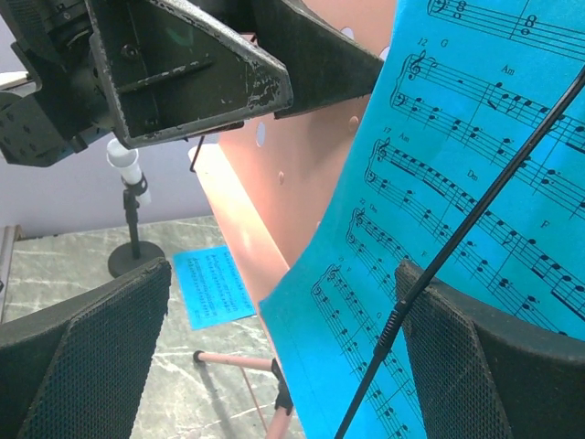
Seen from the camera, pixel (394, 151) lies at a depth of 17 cm.
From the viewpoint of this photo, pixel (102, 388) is 10 cm away.
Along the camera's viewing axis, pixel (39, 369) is 8 cm out.
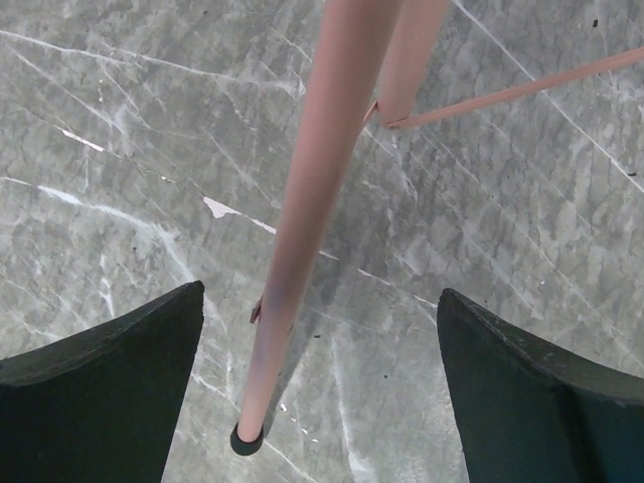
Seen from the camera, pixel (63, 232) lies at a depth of 30 cm.
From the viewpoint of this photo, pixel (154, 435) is 11 cm away.
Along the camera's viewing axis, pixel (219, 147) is 29 cm out.
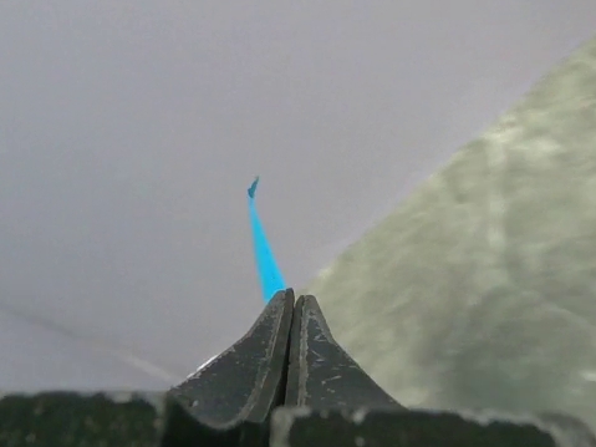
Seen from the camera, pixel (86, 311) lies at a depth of 57 cm.
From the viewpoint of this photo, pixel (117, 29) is 42 cm away.
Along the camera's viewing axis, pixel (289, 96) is 50 cm out.
